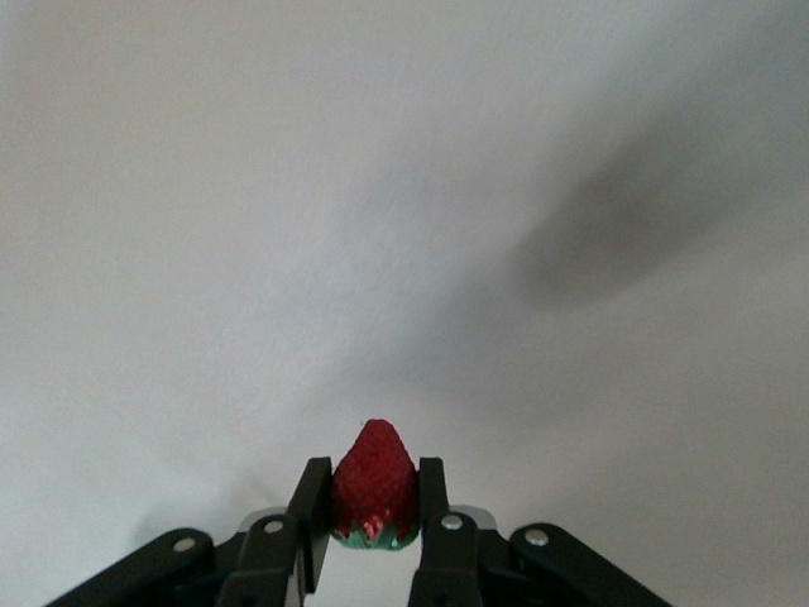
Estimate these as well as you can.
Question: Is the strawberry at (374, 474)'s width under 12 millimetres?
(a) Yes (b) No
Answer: (b)

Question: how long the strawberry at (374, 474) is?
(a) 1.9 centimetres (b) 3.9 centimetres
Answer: (b)

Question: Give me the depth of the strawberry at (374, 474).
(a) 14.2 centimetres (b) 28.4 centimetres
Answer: (a)

